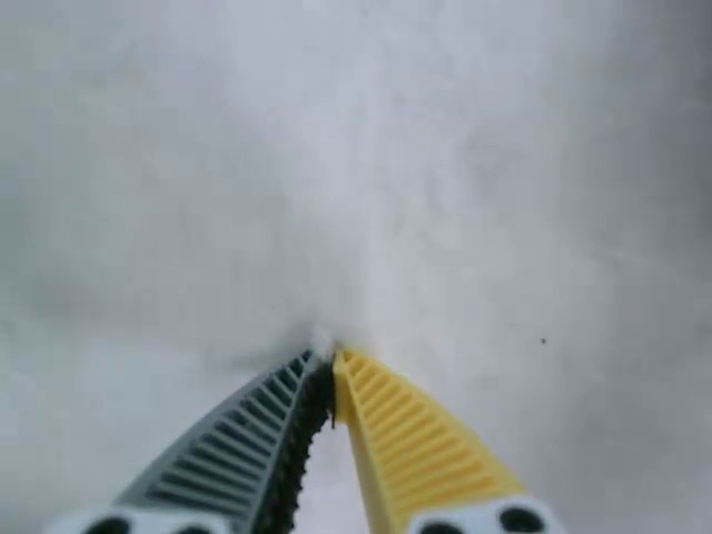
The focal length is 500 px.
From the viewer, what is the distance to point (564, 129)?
0.108 meters

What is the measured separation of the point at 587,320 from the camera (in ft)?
0.425

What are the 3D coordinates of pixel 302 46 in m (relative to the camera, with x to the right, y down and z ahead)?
(-0.011, -0.046, 0.104)

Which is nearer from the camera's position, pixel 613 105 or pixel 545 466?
pixel 613 105

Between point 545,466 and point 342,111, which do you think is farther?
point 545,466

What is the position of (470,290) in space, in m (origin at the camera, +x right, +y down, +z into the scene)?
(0.029, 0.006, 0.129)

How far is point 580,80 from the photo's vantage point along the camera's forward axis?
0.352 ft

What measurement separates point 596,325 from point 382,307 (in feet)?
0.181

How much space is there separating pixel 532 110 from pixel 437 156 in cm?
2.2

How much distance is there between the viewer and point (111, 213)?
11.7 centimetres

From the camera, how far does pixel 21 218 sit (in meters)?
0.118

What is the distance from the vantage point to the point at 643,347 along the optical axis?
12.4 centimetres

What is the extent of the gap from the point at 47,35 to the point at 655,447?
176 mm

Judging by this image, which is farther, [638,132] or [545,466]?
[545,466]

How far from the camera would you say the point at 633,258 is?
0.403 ft

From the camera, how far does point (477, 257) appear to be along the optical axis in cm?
12.4

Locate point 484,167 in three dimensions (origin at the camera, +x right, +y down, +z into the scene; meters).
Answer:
(0.029, -0.023, 0.115)

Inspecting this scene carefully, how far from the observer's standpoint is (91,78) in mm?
106

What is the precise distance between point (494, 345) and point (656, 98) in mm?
70

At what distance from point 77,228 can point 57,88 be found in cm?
3.1

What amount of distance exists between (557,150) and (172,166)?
0.086 meters
